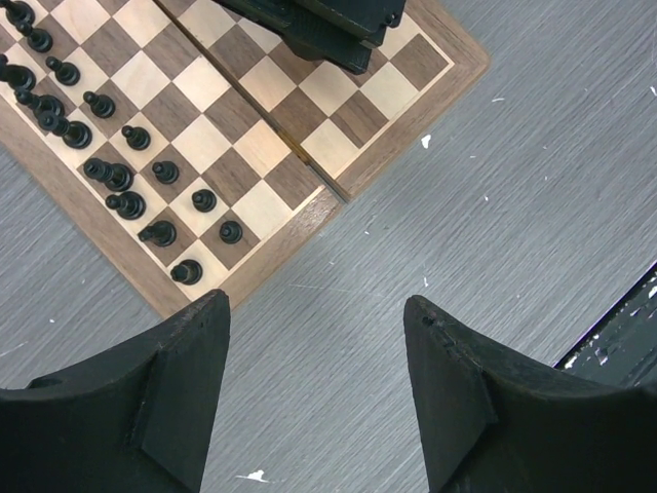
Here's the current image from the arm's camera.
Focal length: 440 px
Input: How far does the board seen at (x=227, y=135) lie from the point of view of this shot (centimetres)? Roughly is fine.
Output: 30cm, roughly.
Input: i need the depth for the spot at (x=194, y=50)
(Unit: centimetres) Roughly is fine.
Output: 30cm or so.
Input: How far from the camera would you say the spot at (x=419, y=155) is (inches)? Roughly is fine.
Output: 13in or so.
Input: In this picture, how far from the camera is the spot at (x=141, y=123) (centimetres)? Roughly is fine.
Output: Maybe 30cm.
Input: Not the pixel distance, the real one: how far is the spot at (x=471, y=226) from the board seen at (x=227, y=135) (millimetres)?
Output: The distance is about 191mm.
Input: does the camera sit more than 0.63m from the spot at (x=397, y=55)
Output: No.
